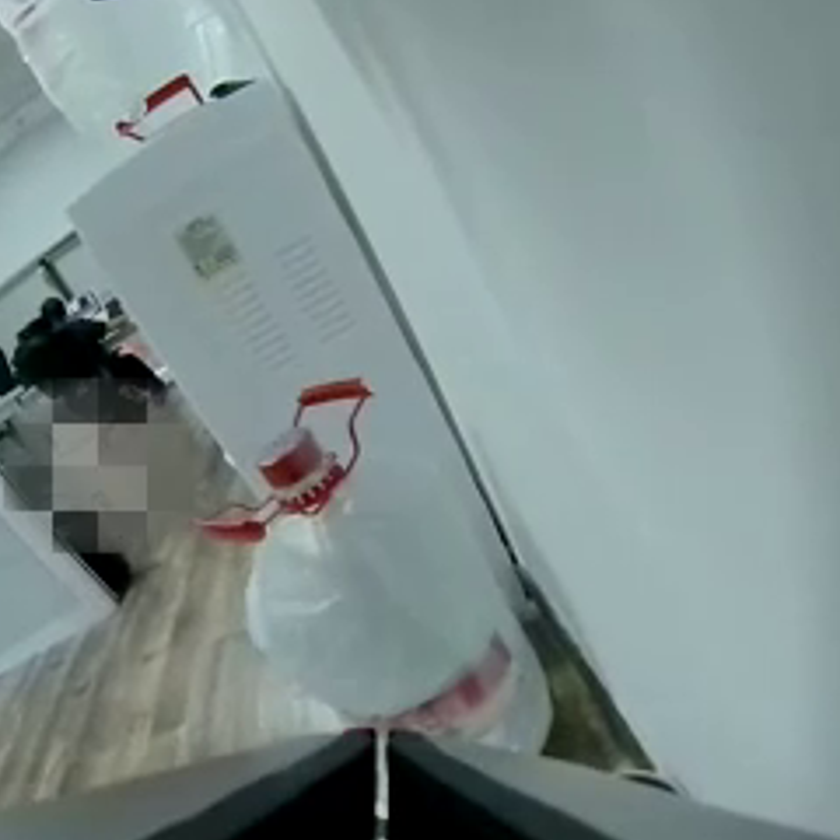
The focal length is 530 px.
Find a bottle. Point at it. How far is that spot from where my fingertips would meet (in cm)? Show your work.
Where the fingertips would meet: pixel (349, 724), depth ≈ 10.7 cm
Bottle: pixel (376, 603), depth ≈ 48.0 cm
Ahead = object depth − fingertip depth = 48.0 − 10.7 = 37.3 cm
Right of the fingertips ≈ 0.2 cm
Down from the fingertips ≈ 6.5 cm
Distance = √(ahead² + right² + down²) = √(37.3² + 0.2² + 6.5²) = 37.9 cm
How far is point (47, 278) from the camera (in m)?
3.84
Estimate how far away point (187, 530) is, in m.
1.83
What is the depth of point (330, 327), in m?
0.61
